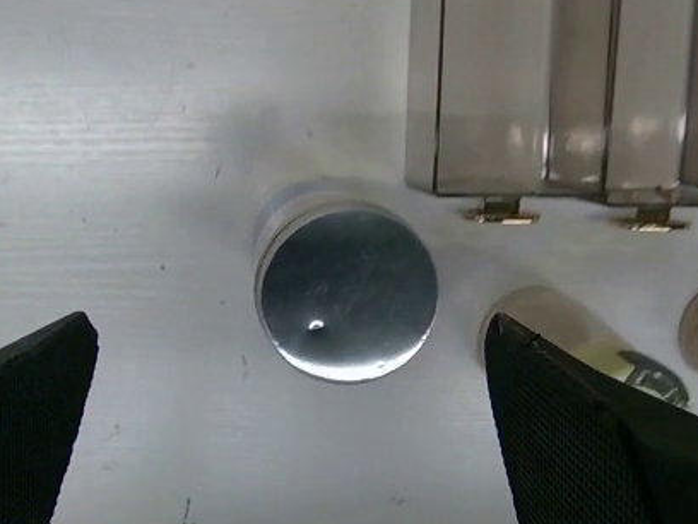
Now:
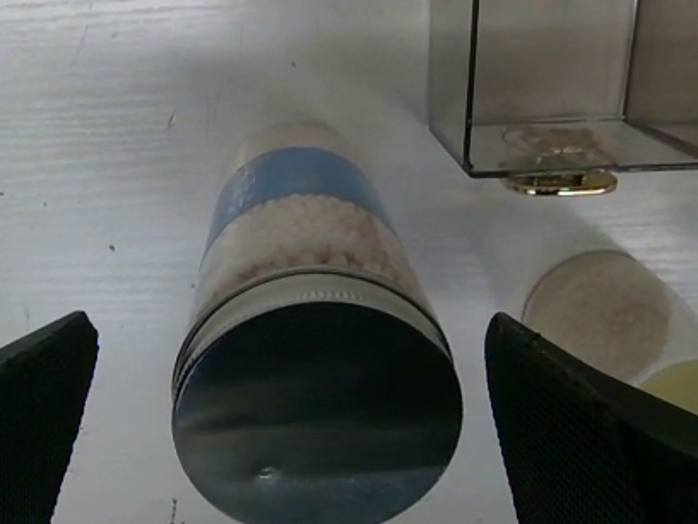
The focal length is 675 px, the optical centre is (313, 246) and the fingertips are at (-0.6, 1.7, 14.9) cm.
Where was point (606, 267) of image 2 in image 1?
[542, 296]
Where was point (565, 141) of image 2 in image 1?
[503, 186]
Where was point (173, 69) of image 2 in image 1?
[222, 134]
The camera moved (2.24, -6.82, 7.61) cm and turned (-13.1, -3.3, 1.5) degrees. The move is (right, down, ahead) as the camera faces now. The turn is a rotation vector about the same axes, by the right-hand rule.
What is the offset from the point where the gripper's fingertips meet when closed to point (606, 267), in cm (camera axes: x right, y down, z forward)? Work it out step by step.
In image 1: (542, 296)
Lens distortion: small
With the camera's turn undone = (542, 296) rotated by (13.1, 3.3, -1.5) degrees = (588, 133)
Parallax in y = 133 − 267 = -134 px
Pixels from centre = 133 − 246 = -113 px
Depth = (focal length × move down − pixels from centre × move ahead) ÷ parallax = (675 × (-6.82) − (-113) × 7.61) ÷ (-134) = (-4603.5 − (-859.93)) ÷ (-134) = -3743.57 ÷ (-134) = 27.9 cm
Right of the camera = (x − centre x) × depth ÷ focal length = (606 − 313) × 27.9 ÷ 675 = 12.1 cm
Down from the camera = (y − centre y) × depth ÷ focal length = (267 − 246) × 27.9 ÷ 675 = 0.9 cm
Offset = (right, down, depth) − fingertips = (12.1, 0.9, 27.9) − (-0.6, 1.7, 14.9) = (12.7, -0.8, 13.0) cm
Between the fingers? no
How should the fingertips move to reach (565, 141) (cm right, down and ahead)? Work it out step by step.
In image 1: (503, 186)
Lens distortion: small
With the camera's turn undone = (503, 186) rotated by (13.1, 3.3, -1.5) degrees = (553, 16)
Parallax in y = 16 − 141 = -125 px
Pixels from centre = 16 − 246 = -230 px
Depth = (focal length × move down − pixels from centre × move ahead) ÷ parallax = (675 × (-6.82) − (-230) × 7.61) ÷ (-125) = (-4603.5 − (-1750.3)) ÷ (-125) = -2853.2 ÷ (-125) = 22.8 cm
Right of the camera = (x − centre x) × depth ÷ focal length = (565 − 313) × 22.8 ÷ 675 = 8.5 cm
Down from the camera = (y − centre y) × depth ÷ focal length = (141 − 246) × 22.8 ÷ 675 = -3.5 cm
Offset = (right, down, depth) − fingertips = (8.5, -3.5, 22.8) − (-0.6, 1.7, 14.9) = (9.1, -5.2, 7.9) cm
Between the fingers? no
